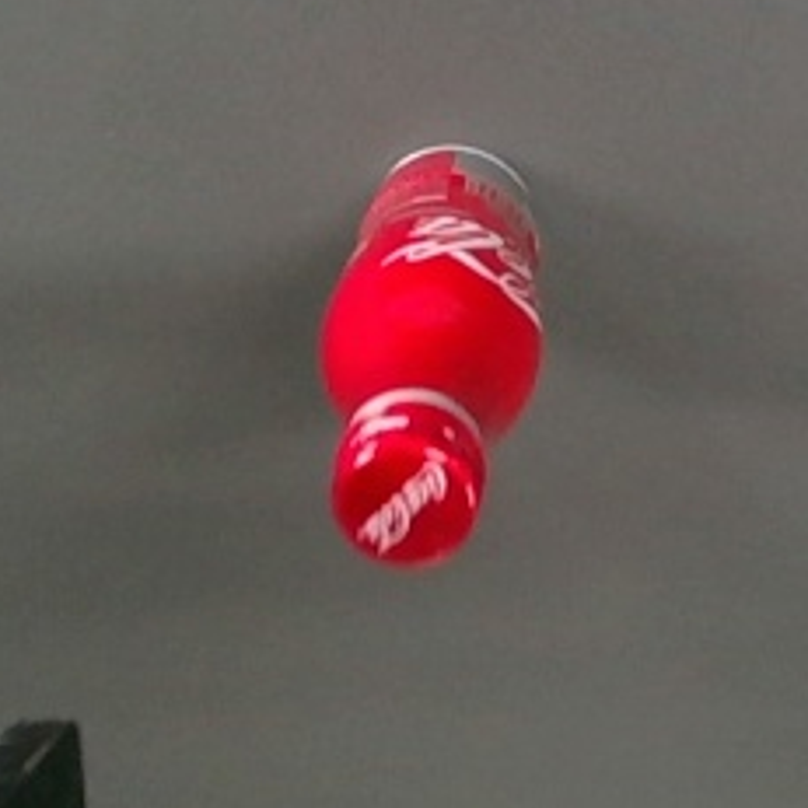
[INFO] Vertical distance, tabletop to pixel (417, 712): 0.0 inches.
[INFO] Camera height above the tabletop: 16.1 inches.
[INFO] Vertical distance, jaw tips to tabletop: 11.0 inches.
